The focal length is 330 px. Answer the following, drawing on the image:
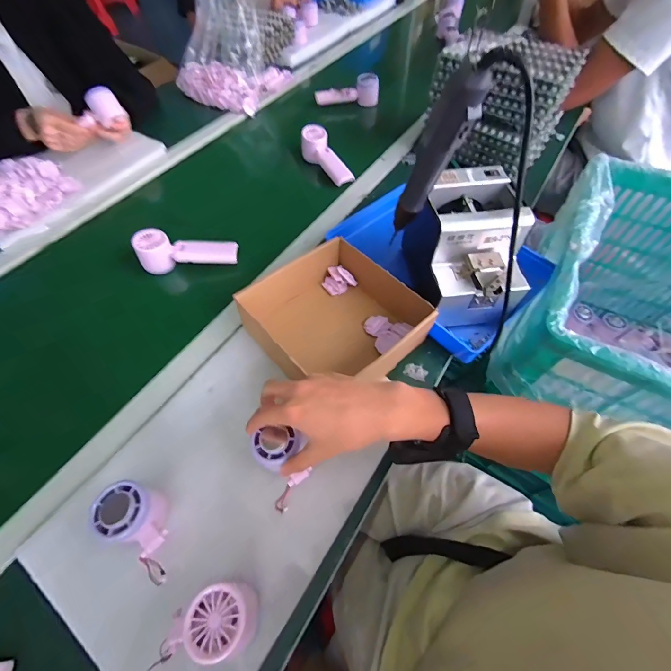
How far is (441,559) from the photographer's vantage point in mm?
423

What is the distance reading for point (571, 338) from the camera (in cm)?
42.3

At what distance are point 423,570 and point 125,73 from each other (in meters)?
1.328

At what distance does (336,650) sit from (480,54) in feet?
3.312

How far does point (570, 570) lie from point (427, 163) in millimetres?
400

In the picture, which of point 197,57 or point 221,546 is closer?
point 221,546

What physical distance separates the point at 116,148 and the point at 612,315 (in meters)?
1.249

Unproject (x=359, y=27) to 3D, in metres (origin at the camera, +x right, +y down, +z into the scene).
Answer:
(0.086, -1.090, 1.183)

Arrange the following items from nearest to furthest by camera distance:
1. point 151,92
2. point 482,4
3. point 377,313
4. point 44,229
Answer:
point 377,313, point 44,229, point 151,92, point 482,4

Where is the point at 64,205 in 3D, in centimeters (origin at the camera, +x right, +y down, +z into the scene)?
(-55.3, -26.5, 68.3)

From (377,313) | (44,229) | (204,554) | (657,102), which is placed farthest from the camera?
(657,102)

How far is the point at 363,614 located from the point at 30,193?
943mm

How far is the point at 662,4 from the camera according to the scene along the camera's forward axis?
645 millimetres

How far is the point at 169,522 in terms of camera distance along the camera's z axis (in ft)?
1.213

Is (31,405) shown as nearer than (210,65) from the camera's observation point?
Yes

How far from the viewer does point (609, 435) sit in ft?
0.944

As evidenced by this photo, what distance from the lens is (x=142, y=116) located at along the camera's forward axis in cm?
98.4

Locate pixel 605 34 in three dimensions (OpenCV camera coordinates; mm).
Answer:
(586, -653, 726)

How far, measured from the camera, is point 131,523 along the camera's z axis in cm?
32.9

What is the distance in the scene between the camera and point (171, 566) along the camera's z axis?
34.7cm

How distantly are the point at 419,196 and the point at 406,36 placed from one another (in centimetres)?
144.7

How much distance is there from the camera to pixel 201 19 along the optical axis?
846 mm
